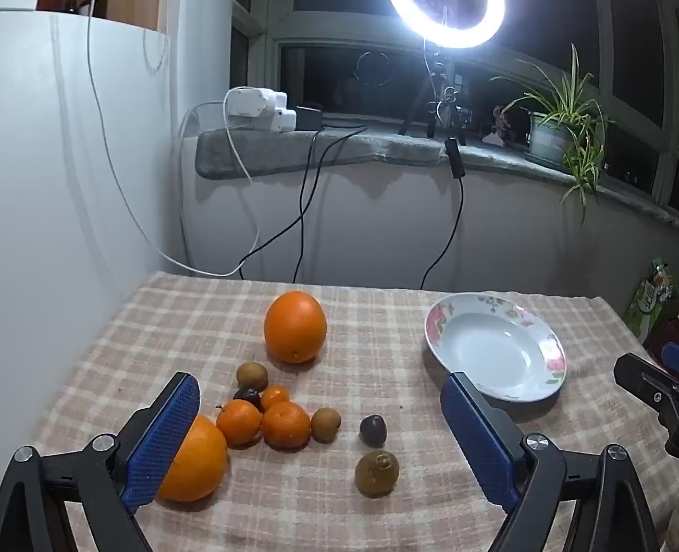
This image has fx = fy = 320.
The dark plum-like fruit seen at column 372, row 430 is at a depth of 235 mm.
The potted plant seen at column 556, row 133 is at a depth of 516 mm.
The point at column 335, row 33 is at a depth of 964 mm.
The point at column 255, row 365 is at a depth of 282 mm.
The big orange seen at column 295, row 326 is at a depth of 296 mm.
